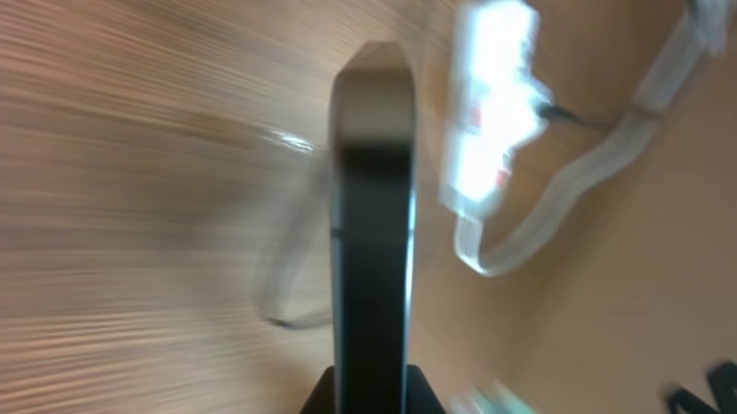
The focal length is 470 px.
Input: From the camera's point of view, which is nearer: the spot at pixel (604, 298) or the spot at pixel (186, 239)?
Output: the spot at pixel (186, 239)
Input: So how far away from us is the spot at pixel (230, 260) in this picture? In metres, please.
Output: 0.326 metres
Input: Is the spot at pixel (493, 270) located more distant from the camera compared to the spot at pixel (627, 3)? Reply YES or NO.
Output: YES
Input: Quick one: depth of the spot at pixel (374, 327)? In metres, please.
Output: 0.061 metres
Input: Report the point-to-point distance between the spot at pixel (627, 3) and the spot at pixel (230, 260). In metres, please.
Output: 0.526 metres
